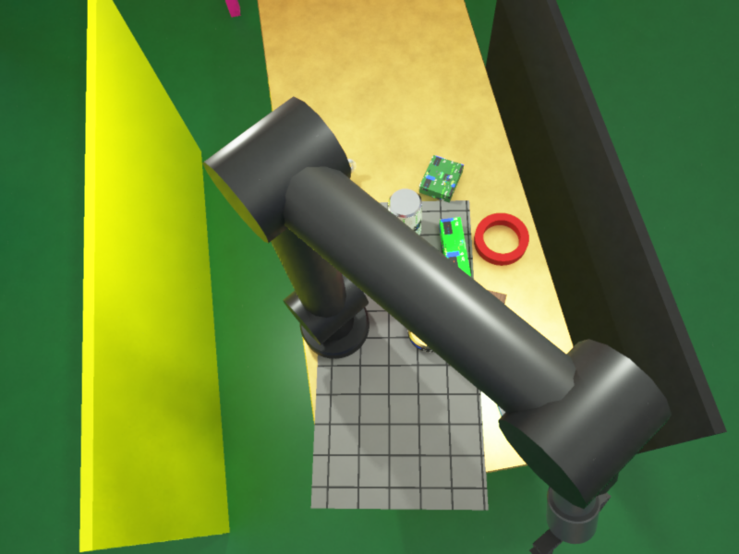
Where along the depth axis is the box seen at (441, 178), counting from the camera, in metres? No need to be exact. 1.3
I need to know which of the can seen at (406, 207) and the spot at pixel (259, 324) is farther from the camera. spot at pixel (259, 324)
How far back from the lens is the spot at pixel (64, 199), in metres? No need to be exact. 2.1
is the spot at pixel (248, 138) further away than 0.3 m from cam
Write 1 for yes and 0 for no. 1
camera to the spot at pixel (6, 234) distance pls
(Unit: metres) No need to be exact. 2.0
Depth check: which is nearer the camera, the spot at pixel (616, 486) or the spot at pixel (457, 244)? spot at pixel (457, 244)
What's the range from the camera to the spot at pixel (678, 545), in metres? No need to be exact. 1.5
